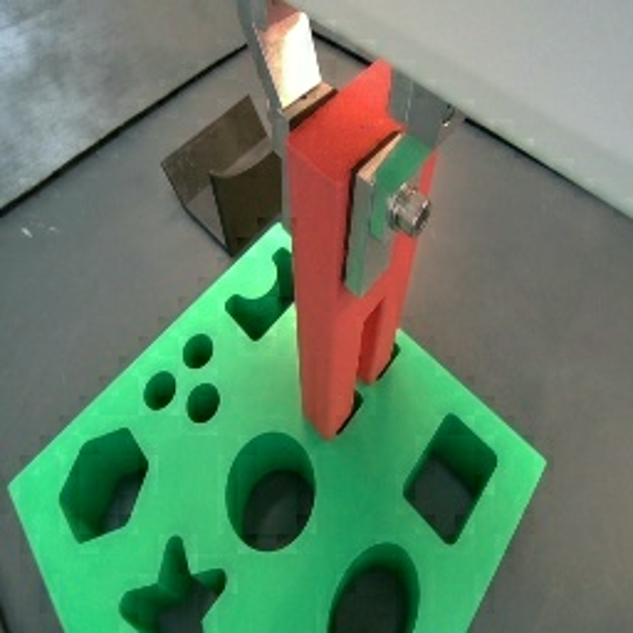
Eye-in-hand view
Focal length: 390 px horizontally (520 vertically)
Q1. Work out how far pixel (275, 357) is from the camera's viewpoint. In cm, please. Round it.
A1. Pixel (275, 357) sits about 27 cm away.

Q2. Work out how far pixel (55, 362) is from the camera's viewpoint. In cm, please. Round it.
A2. Pixel (55, 362) sits about 33 cm away.

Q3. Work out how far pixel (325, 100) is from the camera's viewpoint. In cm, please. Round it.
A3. Pixel (325, 100) sits about 13 cm away.

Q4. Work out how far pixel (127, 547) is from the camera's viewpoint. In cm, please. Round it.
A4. Pixel (127, 547) sits about 22 cm away.

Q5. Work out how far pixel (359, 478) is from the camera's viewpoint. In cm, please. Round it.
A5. Pixel (359, 478) sits about 23 cm away.

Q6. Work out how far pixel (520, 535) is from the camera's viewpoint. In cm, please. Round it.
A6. Pixel (520, 535) sits about 25 cm away.

